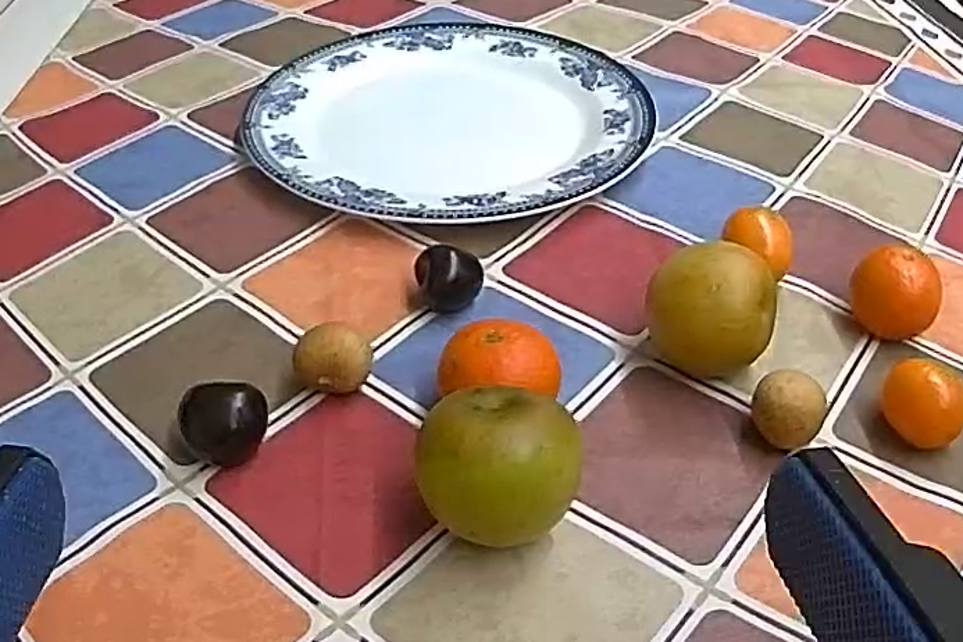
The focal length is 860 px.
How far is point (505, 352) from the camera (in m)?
0.272
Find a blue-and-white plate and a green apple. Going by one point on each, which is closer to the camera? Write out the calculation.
Blue-and-white plate: at (435, 117), depth ≈ 46.5 cm
Green apple: at (496, 456), depth ≈ 22.3 cm
Compare the depths: 22.3 < 46.5
Closer to the camera: green apple
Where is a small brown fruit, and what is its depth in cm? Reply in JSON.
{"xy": [327, 356], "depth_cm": 28.9}
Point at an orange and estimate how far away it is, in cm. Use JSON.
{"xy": [891, 286], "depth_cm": 29.5}
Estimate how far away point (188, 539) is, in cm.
24.7
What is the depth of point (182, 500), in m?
0.260
